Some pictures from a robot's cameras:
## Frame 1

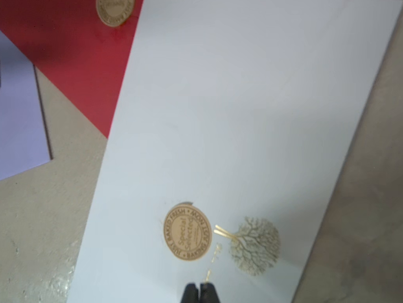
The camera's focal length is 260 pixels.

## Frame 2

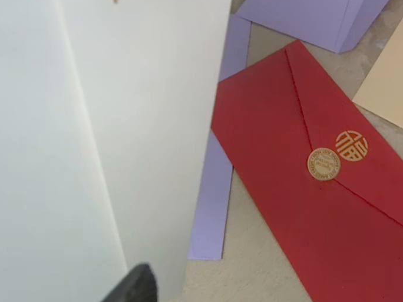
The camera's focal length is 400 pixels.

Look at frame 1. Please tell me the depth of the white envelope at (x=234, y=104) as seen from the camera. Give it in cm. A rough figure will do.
About 12 cm
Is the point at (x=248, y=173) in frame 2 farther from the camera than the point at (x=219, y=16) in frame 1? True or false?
True
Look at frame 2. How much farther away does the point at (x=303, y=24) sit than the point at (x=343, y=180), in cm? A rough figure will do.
About 8 cm
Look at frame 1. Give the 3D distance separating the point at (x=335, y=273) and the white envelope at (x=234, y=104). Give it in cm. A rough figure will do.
About 8 cm
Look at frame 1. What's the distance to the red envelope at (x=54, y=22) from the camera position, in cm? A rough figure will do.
About 16 cm
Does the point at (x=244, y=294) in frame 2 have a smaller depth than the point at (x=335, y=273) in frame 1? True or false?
False
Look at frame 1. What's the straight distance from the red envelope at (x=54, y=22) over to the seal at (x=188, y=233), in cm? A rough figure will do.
About 14 cm
